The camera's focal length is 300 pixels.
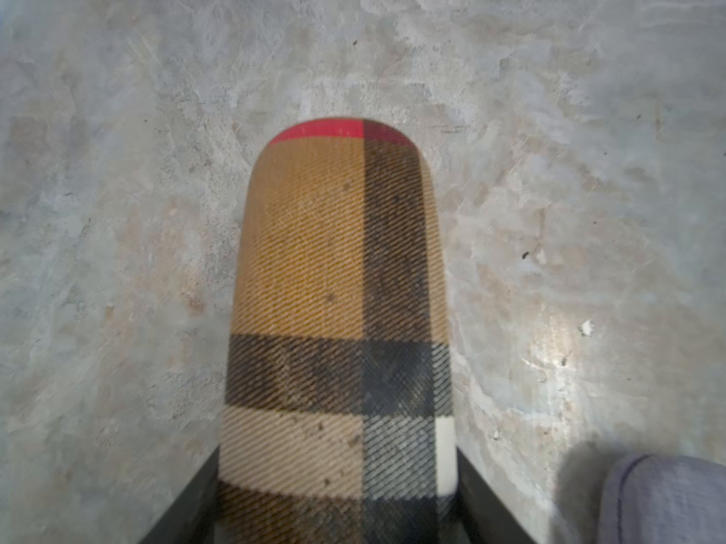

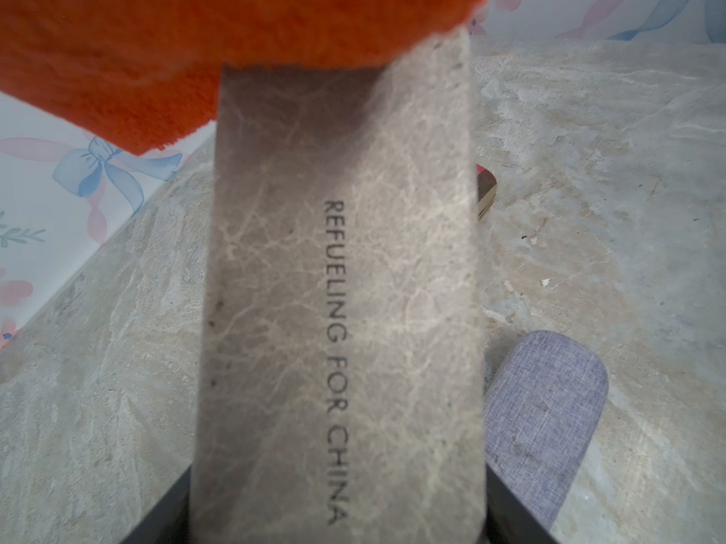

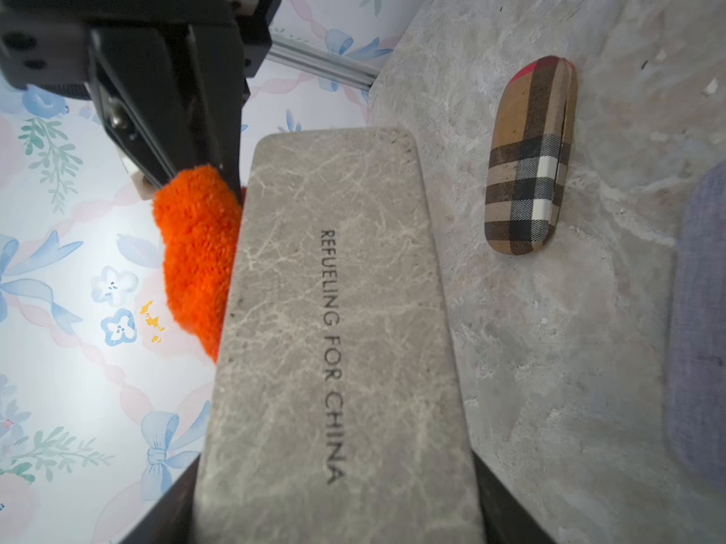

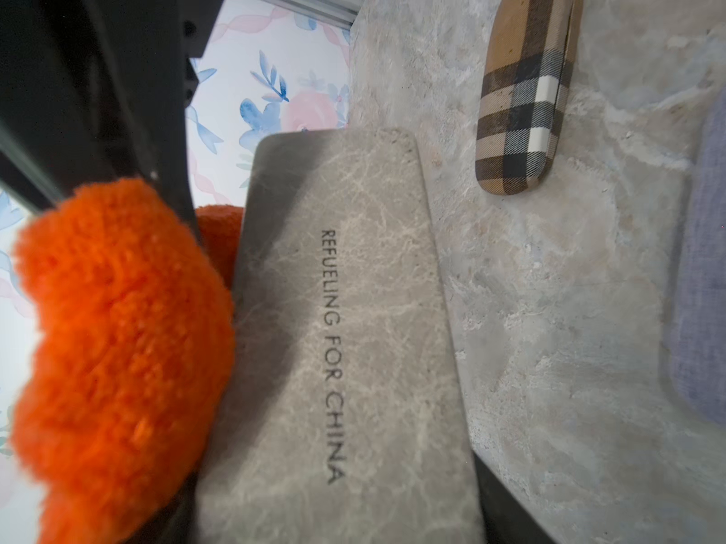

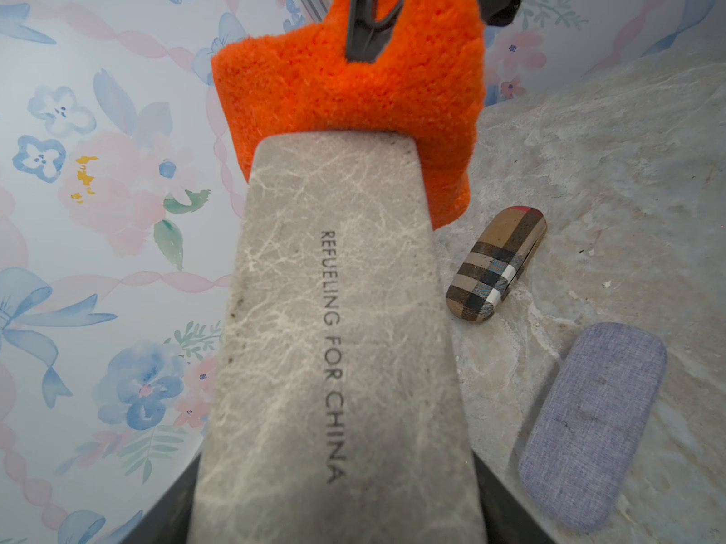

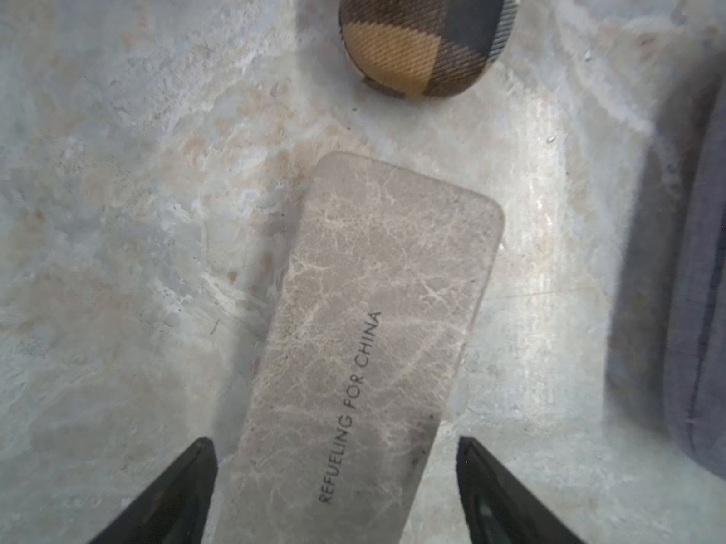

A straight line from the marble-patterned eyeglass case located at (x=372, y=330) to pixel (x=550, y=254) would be 8.8 centimeters long.
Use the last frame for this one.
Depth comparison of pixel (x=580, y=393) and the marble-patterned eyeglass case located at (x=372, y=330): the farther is pixel (x=580, y=393).
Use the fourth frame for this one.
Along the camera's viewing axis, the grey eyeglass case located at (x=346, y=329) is 8.7 centimeters out.
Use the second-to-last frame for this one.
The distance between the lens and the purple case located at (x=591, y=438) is 25.0 centimeters.
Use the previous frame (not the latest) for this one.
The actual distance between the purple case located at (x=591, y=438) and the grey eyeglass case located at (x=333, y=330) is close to 26.7 centimeters.
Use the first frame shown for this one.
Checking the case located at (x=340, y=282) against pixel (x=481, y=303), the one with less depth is the case located at (x=340, y=282).
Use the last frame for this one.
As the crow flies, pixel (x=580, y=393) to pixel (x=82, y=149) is 24.3 centimeters.
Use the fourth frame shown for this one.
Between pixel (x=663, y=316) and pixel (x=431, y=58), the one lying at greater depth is pixel (x=431, y=58).
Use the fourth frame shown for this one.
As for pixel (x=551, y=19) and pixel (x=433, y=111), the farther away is pixel (x=433, y=111).
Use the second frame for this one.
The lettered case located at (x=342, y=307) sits 7.0 centimeters from the camera.
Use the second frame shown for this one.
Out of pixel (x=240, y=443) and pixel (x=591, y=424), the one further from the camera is pixel (x=591, y=424).
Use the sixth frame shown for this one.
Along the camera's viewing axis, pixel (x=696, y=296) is 12.5 centimeters out.
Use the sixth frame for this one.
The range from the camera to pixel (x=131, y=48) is 12.4 centimeters.
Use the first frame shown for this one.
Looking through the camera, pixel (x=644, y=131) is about 21.5 centimeters away.
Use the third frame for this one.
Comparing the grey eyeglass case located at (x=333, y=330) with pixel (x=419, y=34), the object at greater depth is pixel (x=419, y=34).
